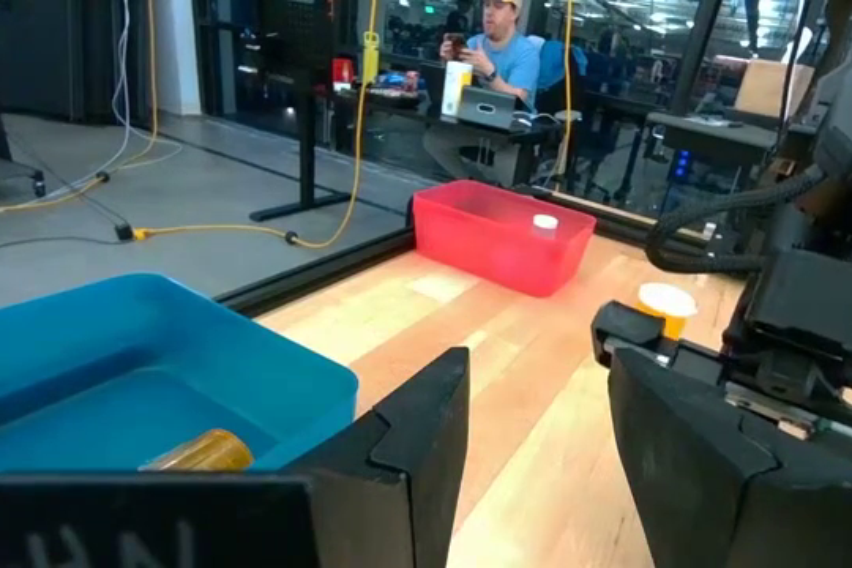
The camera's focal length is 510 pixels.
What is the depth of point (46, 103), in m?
3.430
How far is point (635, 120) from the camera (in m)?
3.135
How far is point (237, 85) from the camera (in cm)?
415.9
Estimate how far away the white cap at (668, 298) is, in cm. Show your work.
Physical size ≈ 4.8 cm
Endpoints: (639, 289), (696, 308)
Size in the image = √((696 − 639)² + (308 − 289)²) = 60 px
Depth = focal length × physical size / size in the image = 510 × 4.8 / 60 = 40.8 cm
